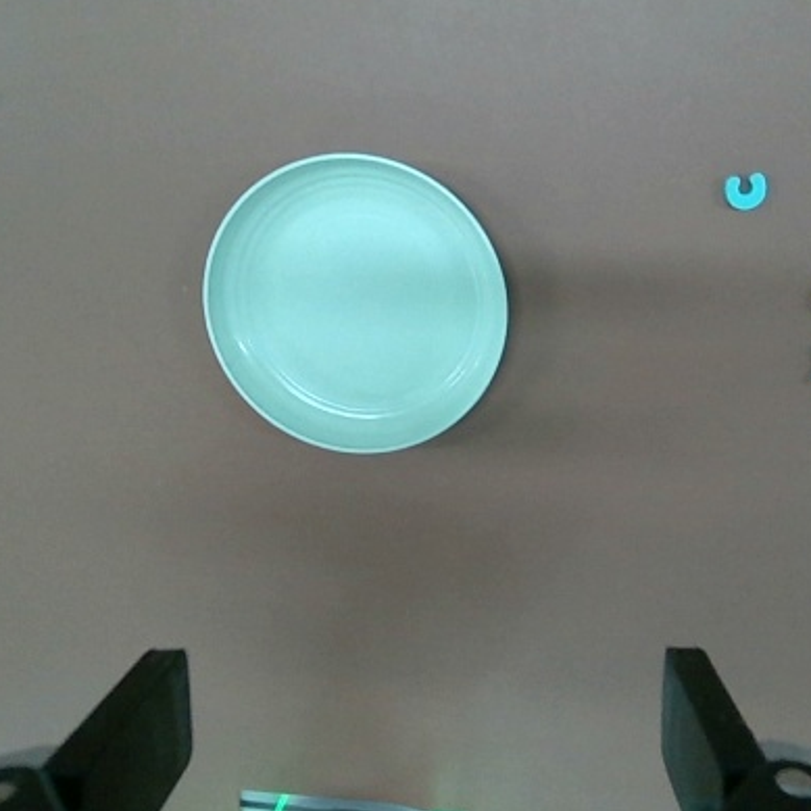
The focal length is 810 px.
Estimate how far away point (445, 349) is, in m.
0.54
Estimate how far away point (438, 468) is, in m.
0.58
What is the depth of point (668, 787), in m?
0.65
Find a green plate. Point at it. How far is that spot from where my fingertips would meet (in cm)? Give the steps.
Where the fingertips would meet: pixel (428, 666), depth ≈ 16.4 cm
Green plate: pixel (355, 284), depth ≈ 53.5 cm
Ahead = object depth - fingertip depth = 53.5 - 16.4 = 37.1 cm
Right of the fingertips ≈ -7.2 cm
Down from the fingertips ≈ -11.3 cm
Straight-line distance = √(ahead² + right² + down²) = √(37.1² + (-7.2)² + (-11.3)²) = 39.4 cm
